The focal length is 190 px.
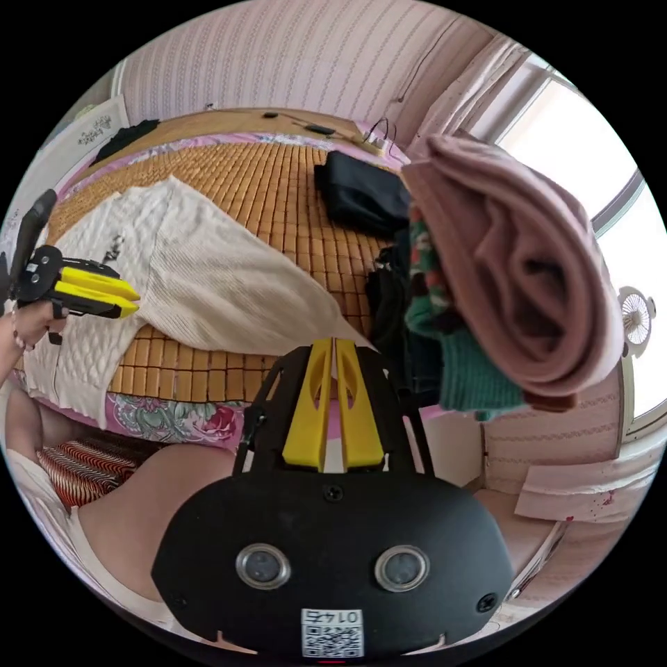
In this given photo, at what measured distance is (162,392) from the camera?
191mm

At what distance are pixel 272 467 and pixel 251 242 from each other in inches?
13.04

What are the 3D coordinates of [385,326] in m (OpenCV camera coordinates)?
(0.070, -0.019, 0.265)

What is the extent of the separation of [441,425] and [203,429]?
3.636ft

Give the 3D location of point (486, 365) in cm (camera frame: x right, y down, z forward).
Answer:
(14.6, 2.4, 15.5)

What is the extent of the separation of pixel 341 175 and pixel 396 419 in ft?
1.569

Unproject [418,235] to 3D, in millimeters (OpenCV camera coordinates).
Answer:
(95, -118, 191)

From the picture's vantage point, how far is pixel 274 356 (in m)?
0.250

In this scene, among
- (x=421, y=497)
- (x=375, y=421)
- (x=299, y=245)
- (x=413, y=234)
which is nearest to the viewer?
(x=421, y=497)

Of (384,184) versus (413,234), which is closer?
(413,234)

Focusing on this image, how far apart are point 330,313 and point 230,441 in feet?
0.753

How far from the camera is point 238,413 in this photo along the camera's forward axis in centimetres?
22.0

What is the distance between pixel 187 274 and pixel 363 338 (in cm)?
28.2

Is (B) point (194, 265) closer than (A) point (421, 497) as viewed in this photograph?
No

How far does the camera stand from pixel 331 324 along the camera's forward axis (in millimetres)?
274

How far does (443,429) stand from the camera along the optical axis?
3.024 ft

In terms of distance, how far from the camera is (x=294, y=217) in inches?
13.45

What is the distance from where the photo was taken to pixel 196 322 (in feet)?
0.751

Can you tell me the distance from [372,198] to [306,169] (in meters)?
0.276

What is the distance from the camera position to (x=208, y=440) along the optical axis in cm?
21.3

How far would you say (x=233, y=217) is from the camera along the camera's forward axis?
30.6 centimetres

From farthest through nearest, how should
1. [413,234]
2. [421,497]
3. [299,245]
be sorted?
1. [299,245]
2. [413,234]
3. [421,497]

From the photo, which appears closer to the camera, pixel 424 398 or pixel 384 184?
pixel 424 398
